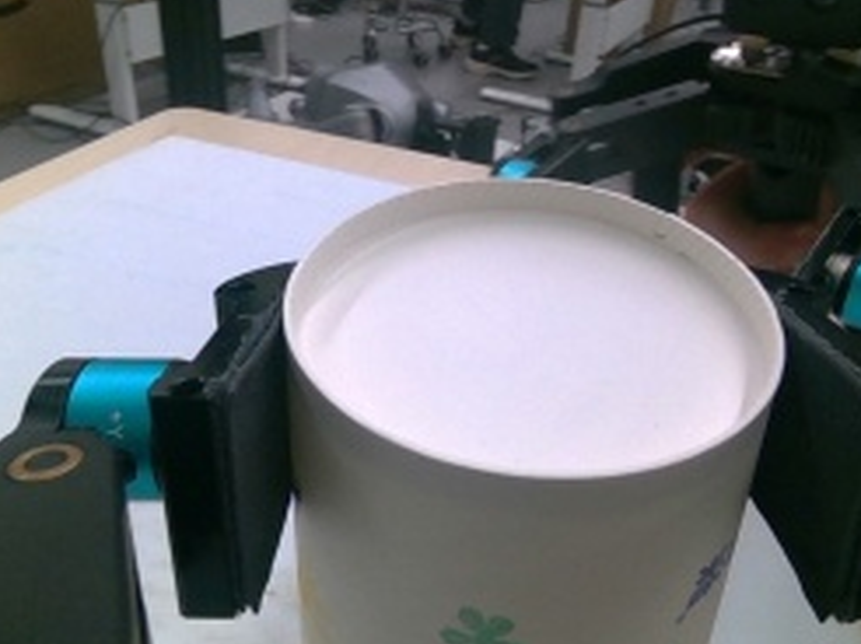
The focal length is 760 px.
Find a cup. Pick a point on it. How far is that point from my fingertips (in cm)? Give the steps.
Where the fingertips would meet: pixel (509, 361), depth: about 11.4 cm
Cup: pixel (533, 337), depth: about 8.7 cm
Ahead = object depth - fingertip depth = 8.7 - 11.4 = -2.7 cm
Right of the fingertips: about 0.1 cm
Down from the fingertips: about -0.4 cm
Distance = sqrt(ahead^2 + right^2 + down^2) = sqrt((-2.7)^2 + 0.1^2 + (-0.4)^2) = 2.7 cm
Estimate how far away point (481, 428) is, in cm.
7.5
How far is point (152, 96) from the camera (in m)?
2.478
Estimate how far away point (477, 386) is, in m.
0.080
